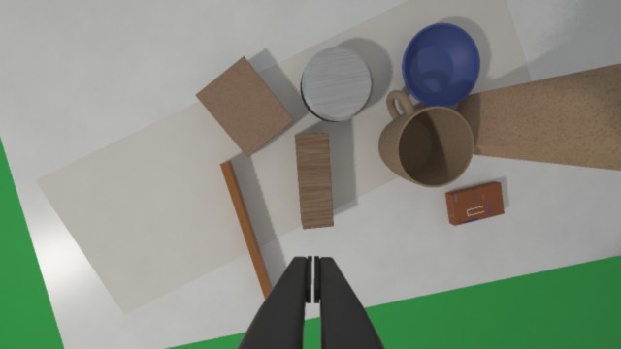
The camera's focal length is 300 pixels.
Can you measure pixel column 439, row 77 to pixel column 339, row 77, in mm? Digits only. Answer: 142
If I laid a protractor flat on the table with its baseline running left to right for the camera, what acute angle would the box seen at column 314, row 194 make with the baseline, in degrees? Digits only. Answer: 86
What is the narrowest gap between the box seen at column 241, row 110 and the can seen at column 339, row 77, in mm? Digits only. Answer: 23
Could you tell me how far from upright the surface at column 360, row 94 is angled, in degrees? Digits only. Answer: 90
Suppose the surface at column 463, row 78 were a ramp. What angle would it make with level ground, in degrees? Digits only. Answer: 48
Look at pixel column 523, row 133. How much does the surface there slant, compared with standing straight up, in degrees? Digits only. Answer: 0
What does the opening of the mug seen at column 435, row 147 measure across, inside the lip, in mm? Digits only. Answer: 83
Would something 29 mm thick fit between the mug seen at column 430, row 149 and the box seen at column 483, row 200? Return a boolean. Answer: true
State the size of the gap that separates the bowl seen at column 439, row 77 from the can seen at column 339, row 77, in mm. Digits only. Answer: 39
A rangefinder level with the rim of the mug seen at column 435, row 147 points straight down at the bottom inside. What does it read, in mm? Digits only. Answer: 77
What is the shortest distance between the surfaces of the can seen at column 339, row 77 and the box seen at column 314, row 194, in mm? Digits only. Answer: 15
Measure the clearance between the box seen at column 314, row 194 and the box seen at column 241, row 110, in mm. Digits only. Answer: 14
